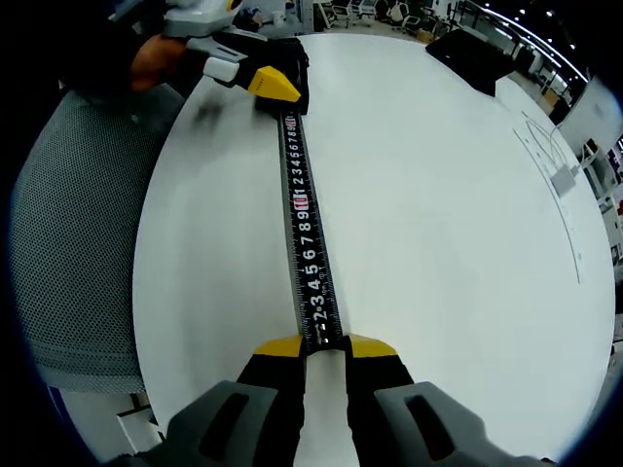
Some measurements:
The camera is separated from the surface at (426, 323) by 12.4 cm.
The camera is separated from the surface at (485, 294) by 12.7 cm.
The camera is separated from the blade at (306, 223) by 14.0 cm.
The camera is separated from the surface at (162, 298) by 13.6 cm.
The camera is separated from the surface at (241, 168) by 17.5 cm.
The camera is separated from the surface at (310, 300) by 12.1 cm.
